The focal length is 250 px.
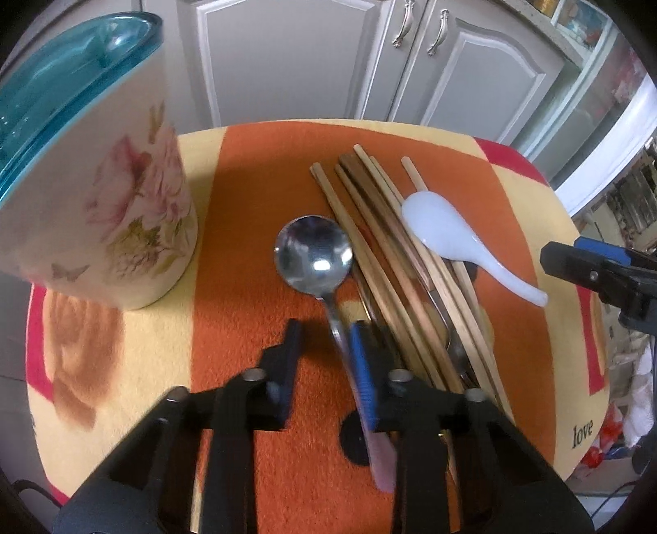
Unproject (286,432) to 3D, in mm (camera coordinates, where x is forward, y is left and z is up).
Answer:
(105, 19, -80)

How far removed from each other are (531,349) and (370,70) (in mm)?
473

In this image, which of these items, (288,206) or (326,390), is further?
(288,206)

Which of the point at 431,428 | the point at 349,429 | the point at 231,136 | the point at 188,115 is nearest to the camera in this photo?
the point at 431,428

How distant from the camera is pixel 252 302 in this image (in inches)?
5.11

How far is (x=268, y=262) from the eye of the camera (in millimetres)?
140

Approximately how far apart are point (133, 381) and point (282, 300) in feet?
0.33

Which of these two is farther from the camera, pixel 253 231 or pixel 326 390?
pixel 253 231

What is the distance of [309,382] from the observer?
11.7cm

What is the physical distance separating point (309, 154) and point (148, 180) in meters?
0.13

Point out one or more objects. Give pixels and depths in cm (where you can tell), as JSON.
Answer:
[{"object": "teal lid", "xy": [61, 72]}, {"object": "metal spoon", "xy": [314, 255], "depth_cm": 12.6}]

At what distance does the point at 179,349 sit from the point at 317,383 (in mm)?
75

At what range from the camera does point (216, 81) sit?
31.0 cm

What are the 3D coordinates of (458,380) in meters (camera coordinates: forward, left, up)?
(0.117, -0.074, -0.062)

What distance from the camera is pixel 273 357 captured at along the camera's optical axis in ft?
0.30

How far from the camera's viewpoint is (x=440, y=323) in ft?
0.43

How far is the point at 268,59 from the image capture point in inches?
11.71

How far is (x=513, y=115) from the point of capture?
43.9 centimetres
